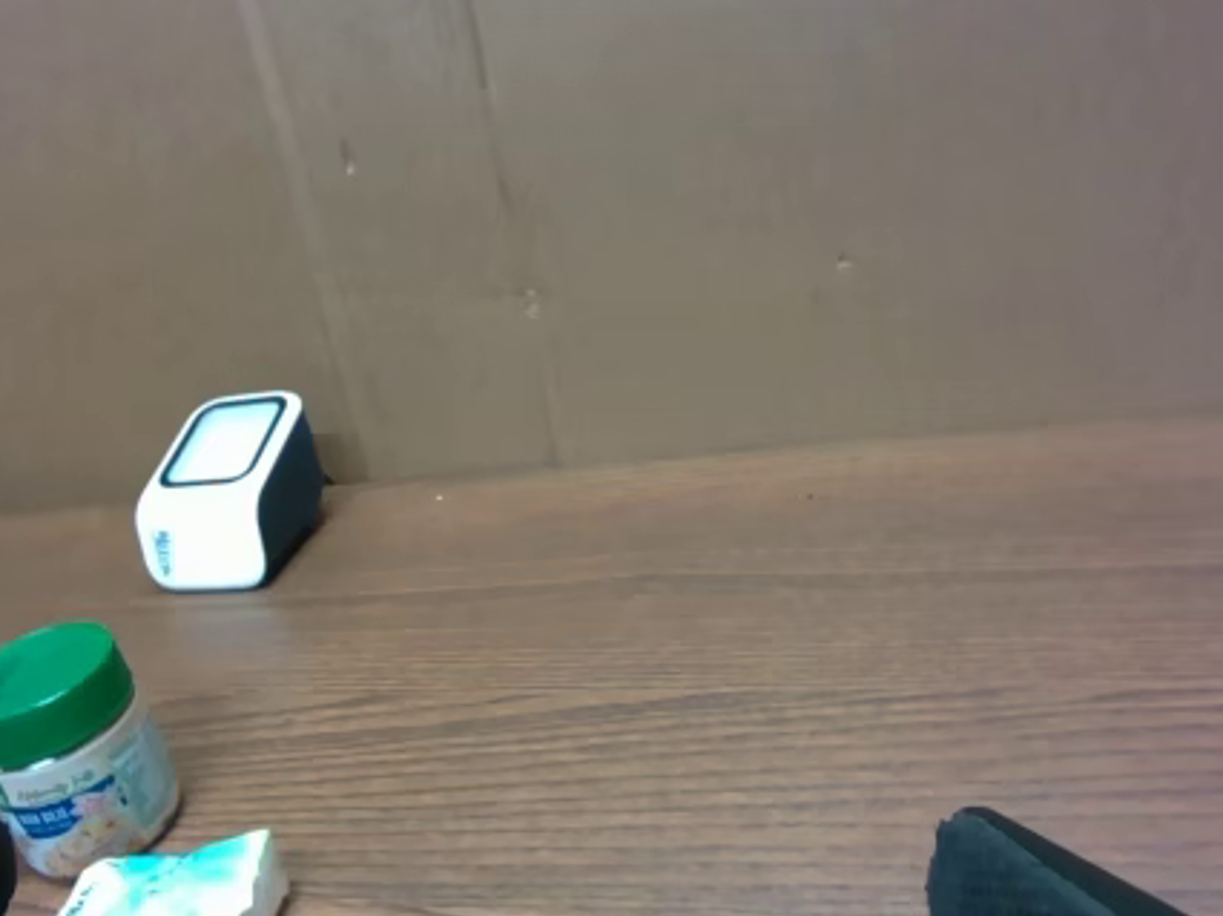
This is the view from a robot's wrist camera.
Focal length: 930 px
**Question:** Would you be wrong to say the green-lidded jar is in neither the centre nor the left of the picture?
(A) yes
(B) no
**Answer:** (A) yes

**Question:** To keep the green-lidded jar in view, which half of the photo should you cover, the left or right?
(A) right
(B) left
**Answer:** (A) right

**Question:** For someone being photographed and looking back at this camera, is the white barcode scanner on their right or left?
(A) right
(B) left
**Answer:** (A) right

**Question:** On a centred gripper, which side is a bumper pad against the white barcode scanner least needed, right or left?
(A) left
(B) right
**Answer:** (B) right

